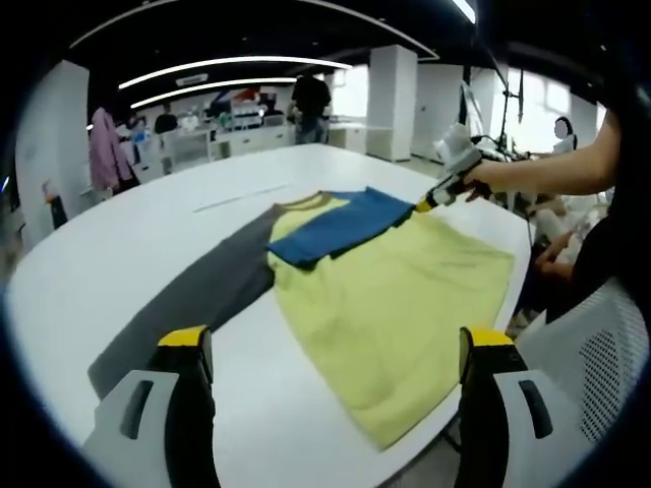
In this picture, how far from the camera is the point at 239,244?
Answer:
12.9 inches.
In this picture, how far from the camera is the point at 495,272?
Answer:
10.9 inches.
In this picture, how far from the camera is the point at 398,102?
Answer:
143.5 inches.
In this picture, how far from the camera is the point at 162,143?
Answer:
59.7 inches.
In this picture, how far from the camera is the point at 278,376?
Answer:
6.4 inches.
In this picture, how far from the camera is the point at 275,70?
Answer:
186.8 inches.
